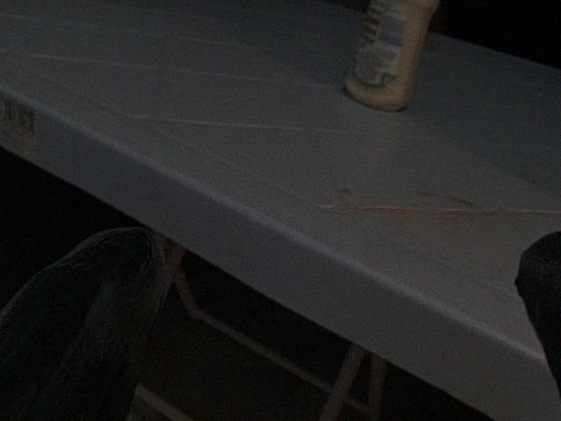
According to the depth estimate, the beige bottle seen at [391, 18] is 43.9 cm from the camera.
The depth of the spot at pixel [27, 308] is 6.8 cm.
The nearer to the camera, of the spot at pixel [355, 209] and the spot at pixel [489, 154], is the spot at pixel [355, 209].
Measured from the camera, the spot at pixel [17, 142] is 35.3 cm away.
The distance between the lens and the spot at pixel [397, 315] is 24.6 cm.
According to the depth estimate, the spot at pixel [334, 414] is 79.5 cm from the camera.
